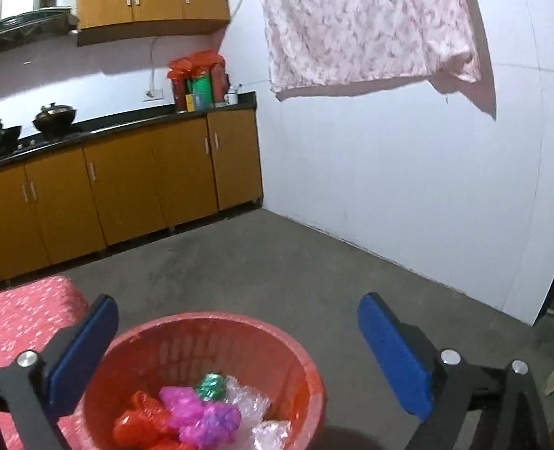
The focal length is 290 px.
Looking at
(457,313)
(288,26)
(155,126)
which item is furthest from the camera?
(155,126)

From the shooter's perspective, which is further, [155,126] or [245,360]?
[155,126]

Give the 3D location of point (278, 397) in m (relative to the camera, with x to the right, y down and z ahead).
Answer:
(0.009, 0.245, 0.363)

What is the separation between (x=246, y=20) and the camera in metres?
1.643

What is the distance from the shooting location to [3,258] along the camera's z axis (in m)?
1.133

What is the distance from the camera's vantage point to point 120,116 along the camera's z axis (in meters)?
1.826

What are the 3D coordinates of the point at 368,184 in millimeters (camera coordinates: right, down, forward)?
(449, -192, 1369)

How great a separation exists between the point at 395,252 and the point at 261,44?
148.0cm

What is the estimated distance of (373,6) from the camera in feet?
3.112

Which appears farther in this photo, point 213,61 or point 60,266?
point 213,61

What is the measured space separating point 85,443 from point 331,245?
4.992 ft

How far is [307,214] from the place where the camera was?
182.3cm

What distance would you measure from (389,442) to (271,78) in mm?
1827

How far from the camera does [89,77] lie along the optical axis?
1.598m

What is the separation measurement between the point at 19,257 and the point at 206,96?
1.670 metres

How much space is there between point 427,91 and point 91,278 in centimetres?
187.1

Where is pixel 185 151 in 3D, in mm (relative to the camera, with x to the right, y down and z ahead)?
(-559, -460, 1702)

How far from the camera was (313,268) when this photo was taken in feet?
4.636

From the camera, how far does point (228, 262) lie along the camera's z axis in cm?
150.4

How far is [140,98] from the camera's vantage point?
1892mm

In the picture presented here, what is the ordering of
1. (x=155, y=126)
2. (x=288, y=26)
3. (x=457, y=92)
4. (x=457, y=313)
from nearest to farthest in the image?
(x=457, y=92), (x=457, y=313), (x=288, y=26), (x=155, y=126)

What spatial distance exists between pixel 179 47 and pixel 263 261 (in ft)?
5.974
